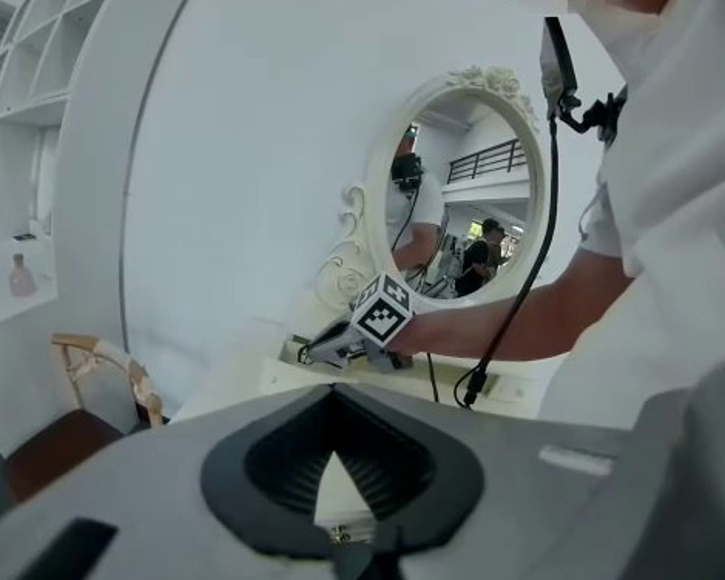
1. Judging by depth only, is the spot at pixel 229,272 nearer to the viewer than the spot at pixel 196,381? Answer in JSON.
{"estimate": true}
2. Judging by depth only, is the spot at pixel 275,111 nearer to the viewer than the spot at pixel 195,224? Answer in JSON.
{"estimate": true}
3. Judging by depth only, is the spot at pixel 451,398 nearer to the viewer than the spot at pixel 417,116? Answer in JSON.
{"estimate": false}
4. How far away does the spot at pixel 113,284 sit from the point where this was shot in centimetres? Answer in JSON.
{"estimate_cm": 55.5}
